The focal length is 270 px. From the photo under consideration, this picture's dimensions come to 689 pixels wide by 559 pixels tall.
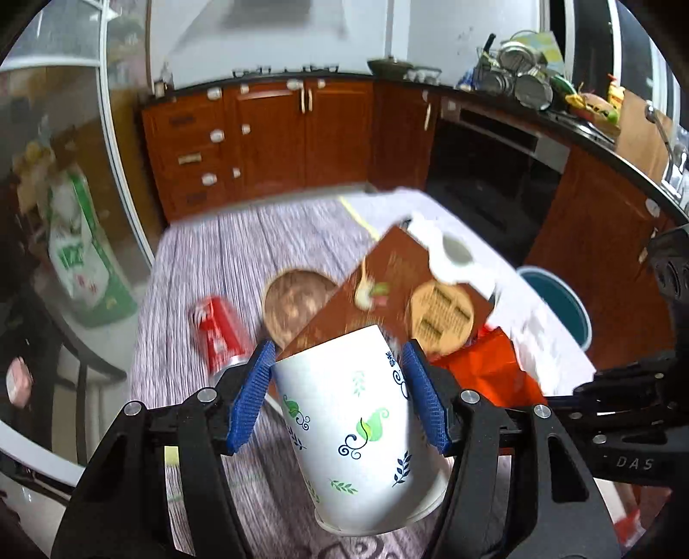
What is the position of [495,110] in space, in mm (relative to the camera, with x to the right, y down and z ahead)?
(548, -583, 651)

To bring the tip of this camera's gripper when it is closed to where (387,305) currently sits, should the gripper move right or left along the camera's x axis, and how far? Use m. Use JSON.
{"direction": "right", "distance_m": 0.035}

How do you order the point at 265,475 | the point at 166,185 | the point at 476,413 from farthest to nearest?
the point at 166,185 → the point at 265,475 → the point at 476,413

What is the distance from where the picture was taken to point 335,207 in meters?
0.500

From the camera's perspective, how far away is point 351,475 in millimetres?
78

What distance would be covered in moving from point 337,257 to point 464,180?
820 mm

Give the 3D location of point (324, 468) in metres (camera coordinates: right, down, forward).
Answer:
(-0.005, 0.072, 0.082)

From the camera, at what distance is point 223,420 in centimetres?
6.6

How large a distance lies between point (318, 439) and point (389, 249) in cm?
13.6

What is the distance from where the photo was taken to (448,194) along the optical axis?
1.033m

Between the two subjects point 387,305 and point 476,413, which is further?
point 387,305

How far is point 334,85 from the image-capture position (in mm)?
1107

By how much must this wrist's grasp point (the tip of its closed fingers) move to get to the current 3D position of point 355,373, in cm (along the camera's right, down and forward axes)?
(0.7, 0.1, -3.6)

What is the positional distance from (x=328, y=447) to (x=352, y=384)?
0.087 feet

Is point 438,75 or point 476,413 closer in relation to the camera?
point 476,413

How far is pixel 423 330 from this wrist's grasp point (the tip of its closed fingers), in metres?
0.075

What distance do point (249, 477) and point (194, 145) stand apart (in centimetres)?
135.0

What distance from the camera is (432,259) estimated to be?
17.8 cm

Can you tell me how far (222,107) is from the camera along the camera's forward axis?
97.7 centimetres

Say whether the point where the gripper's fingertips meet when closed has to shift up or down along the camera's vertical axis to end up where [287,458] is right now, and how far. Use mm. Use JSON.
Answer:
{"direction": "down", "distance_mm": 120}

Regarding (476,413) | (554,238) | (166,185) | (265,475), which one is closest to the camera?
(476,413)

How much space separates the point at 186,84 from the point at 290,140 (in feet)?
2.701

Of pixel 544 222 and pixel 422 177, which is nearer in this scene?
pixel 544 222

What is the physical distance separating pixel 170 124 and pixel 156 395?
1.258 metres

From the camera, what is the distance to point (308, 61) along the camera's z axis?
1.197 meters

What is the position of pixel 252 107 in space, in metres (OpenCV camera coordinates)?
(-0.412, -0.832, 1.039)

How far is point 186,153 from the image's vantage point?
104.6 cm
